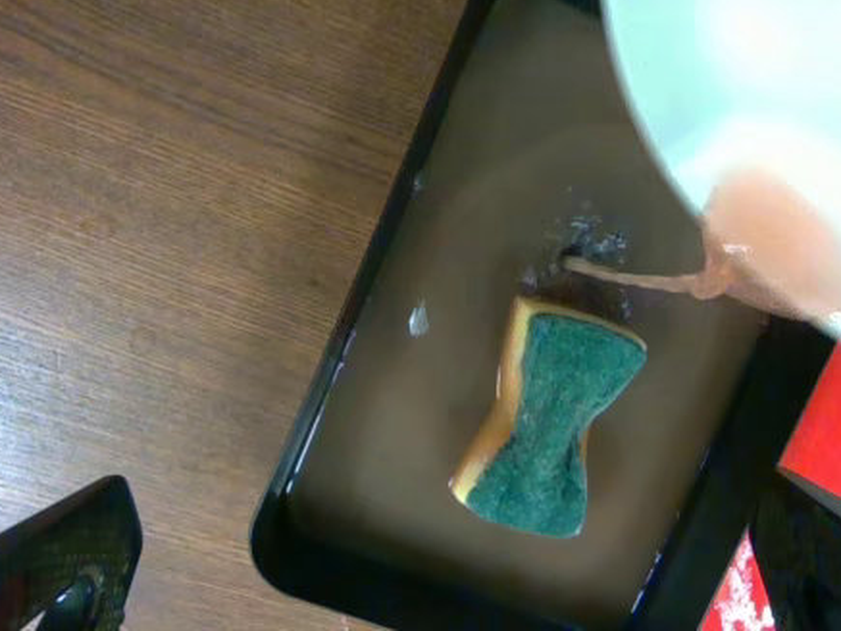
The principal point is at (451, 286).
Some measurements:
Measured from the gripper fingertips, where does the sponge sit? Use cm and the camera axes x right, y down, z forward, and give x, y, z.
(4.9, -0.5, 15.5)
